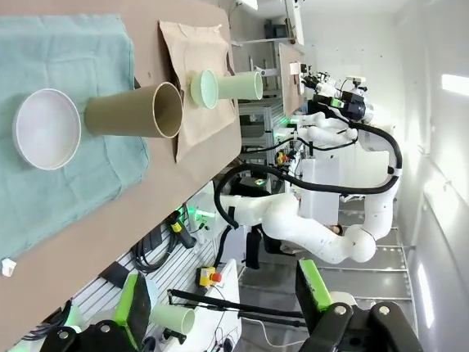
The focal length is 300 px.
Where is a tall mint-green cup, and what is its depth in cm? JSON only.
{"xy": [242, 86], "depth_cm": 86.8}
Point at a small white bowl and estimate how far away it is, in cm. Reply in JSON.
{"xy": [47, 125], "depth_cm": 42.3}
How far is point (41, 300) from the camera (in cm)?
44.3
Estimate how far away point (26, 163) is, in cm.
40.9
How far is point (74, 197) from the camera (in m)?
0.504
